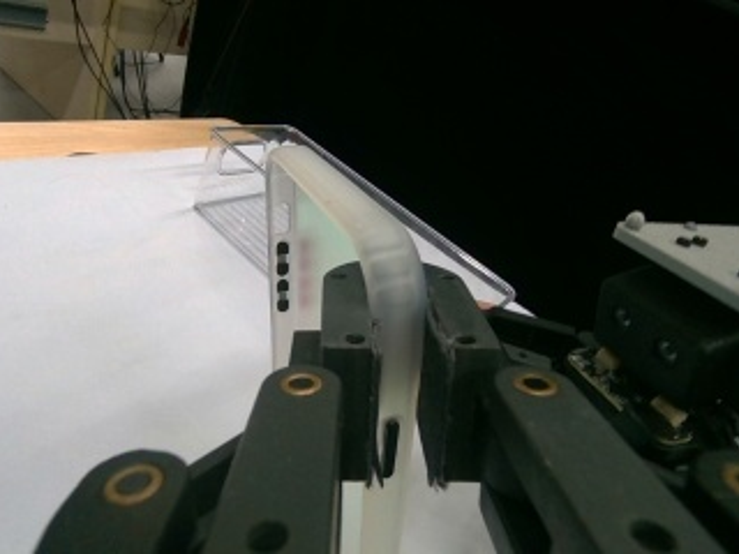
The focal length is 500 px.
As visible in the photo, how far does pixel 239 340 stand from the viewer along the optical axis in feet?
1.06

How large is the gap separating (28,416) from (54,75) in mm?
1752

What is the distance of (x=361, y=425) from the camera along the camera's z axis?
0.08 metres

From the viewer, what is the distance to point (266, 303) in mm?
365

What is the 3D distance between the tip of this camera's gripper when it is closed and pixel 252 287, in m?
0.28

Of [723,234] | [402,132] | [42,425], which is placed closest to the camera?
[723,234]

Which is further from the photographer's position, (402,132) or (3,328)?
(402,132)

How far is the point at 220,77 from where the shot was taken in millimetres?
1416

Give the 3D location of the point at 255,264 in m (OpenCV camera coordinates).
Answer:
(-0.092, -0.010, 0.395)

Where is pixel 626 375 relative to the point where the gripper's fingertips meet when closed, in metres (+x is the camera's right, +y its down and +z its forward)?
(0.090, 0.028, 0.072)

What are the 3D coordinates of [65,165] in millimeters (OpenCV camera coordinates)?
(-249, -92, 394)

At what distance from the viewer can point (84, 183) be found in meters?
0.38

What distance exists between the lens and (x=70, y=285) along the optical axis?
0.30m

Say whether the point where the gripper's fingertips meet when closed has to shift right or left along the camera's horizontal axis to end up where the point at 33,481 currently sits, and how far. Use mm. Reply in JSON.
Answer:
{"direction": "left", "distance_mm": 147}

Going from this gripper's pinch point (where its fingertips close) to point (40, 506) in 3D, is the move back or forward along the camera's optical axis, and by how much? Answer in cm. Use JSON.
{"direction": "forward", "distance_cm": 8.6}

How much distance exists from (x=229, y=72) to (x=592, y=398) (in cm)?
144.8

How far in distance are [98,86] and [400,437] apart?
5.731 ft

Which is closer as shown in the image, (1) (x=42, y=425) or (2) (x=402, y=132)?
(1) (x=42, y=425)

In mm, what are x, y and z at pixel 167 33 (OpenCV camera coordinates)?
(-640, -771, 1539)

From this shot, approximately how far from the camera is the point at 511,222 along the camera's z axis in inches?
44.75

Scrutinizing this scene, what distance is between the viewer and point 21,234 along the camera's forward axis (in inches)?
12.34

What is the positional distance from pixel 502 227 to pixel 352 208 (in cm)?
109.8

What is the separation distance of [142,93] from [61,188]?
1.63m

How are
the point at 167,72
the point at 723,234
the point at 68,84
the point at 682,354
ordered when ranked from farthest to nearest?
the point at 167,72
the point at 68,84
the point at 723,234
the point at 682,354

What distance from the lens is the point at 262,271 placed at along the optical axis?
1.288 feet

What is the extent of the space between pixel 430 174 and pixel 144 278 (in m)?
0.96

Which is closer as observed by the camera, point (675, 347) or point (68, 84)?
point (675, 347)
